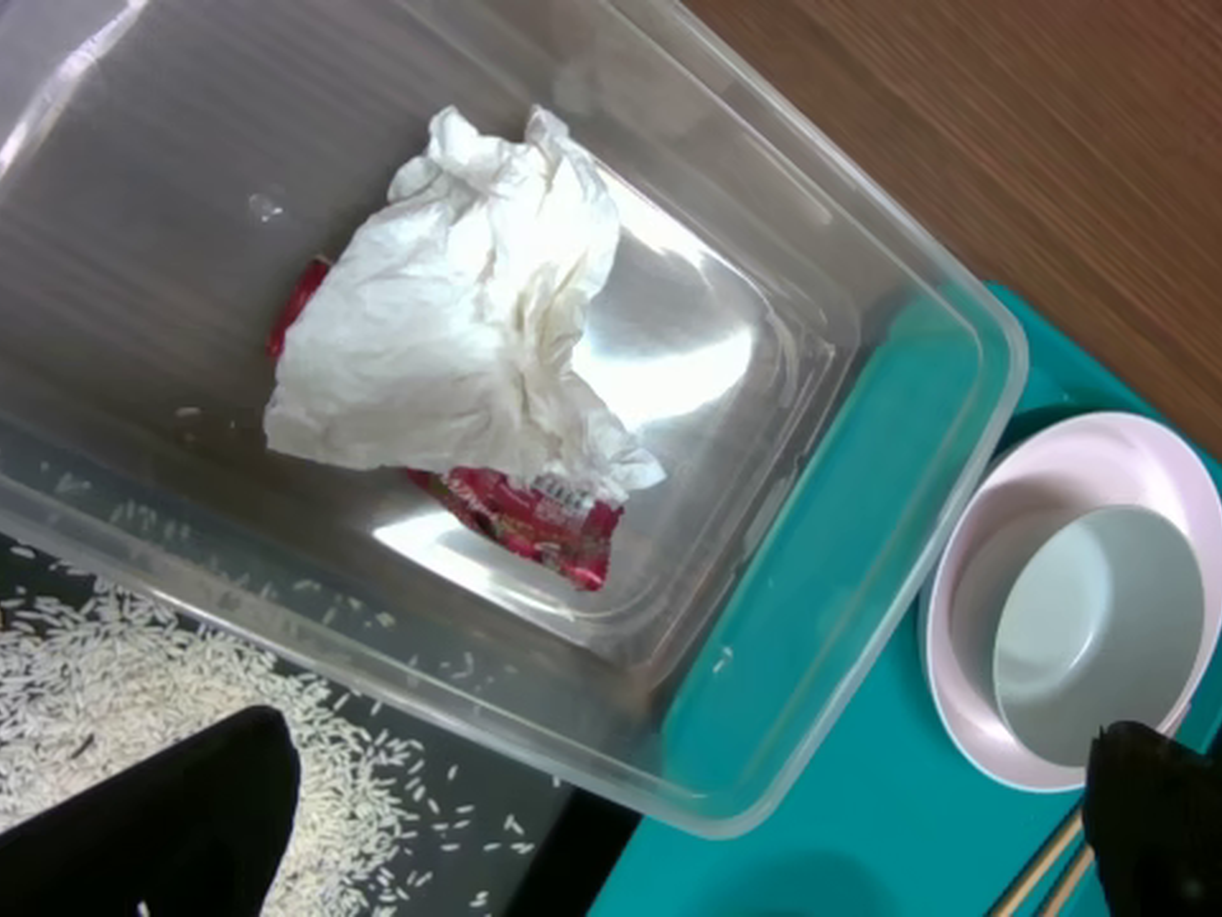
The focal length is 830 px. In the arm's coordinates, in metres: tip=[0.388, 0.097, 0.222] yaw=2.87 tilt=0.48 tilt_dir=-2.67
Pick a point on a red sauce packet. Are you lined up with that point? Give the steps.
Red sauce packet: at (543, 520)
Where the gripper would land: (485, 487)
Offset right in the image: about 0.020 m
Offset up in the image: about -0.012 m
Image right, in the arm's axes = (cos(yaw), sin(yaw)) = (cos(2.87), sin(2.87)) = (-0.963, 0.268)
Image up, in the arm's axes = (-sin(yaw), cos(yaw)) = (-0.268, -0.963)
Move = offset right * image right + offset up * image up = 0.020 * (-0.963, 0.268) + (-0.012) * (-0.268, -0.963) = (-0.016, 0.017) m
Target = tip + move = (0.388, 0.097) + (-0.016, 0.017) = (0.372, 0.114) m
Length of the move = sqrt((-0.016)^2 + 0.017^2) = 0.023 m
Lined up (within 0.02 m)? 0.023 >= 0.02, so no
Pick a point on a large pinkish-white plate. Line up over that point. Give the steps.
Large pinkish-white plate: at (1108, 459)
Where the gripper would land: (485, 487)
Offset right in the image: about 0.296 m
Offset up in the image: about -0.005 m (as if seen from straight overhead; perspective puts the point's pixel above the landing spot)
Image right, in the arm's axes = (cos(yaw), sin(yaw)) = (cos(2.87), sin(2.87)) = (-0.963, 0.268)
Image up, in the arm's axes = (-sin(yaw), cos(yaw)) = (-0.268, -0.963)
Move = offset right * image right + offset up * image up = 0.296 * (-0.963, 0.268) + (-0.005) * (-0.268, -0.963) = (-0.284, 0.084) m
Target = tip + move = (0.388, 0.097) + (-0.284, 0.084) = (0.104, 0.181) m
Length of the move = sqrt((-0.284)^2 + 0.084^2) = 0.296 m
Lined up already (within 0.02 m)? 0.296 >= 0.02, so no
